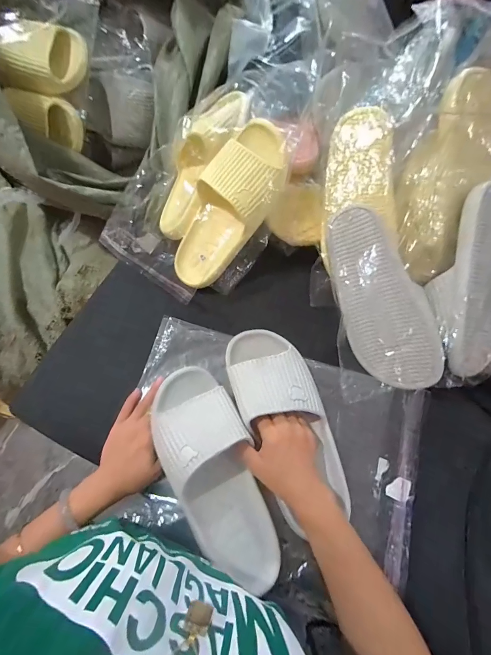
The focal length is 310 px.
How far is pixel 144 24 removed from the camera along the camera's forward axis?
556 millimetres

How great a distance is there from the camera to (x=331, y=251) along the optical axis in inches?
17.80

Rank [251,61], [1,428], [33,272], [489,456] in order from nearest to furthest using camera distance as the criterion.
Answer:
[489,456], [251,61], [33,272], [1,428]

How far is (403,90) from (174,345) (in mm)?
478

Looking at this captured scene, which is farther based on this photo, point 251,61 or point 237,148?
point 251,61

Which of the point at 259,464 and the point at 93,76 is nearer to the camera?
the point at 259,464

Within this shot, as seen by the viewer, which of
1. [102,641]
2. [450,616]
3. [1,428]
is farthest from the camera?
[1,428]

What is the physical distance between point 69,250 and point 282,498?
0.627 m

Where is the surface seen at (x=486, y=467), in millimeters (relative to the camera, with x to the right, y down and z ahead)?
(319, 185, 438)

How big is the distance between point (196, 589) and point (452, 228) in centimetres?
51.8

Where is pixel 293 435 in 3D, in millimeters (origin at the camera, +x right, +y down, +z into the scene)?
(58, 131, 386)

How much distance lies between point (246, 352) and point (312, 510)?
0.680 feet

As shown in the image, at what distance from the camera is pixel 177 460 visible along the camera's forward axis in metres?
0.360

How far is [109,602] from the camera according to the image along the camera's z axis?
214 millimetres

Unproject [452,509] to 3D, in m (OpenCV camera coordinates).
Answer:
(0.256, 0.226, 0.411)

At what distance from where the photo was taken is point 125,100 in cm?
54.9

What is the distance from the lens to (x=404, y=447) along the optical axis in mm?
437

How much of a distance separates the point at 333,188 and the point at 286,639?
1.572 ft

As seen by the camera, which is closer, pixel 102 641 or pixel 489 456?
pixel 102 641

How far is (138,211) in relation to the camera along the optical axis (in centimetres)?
46.9

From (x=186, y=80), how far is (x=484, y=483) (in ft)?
2.546

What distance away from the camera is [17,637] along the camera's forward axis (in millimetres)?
174

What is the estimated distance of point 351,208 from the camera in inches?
16.81
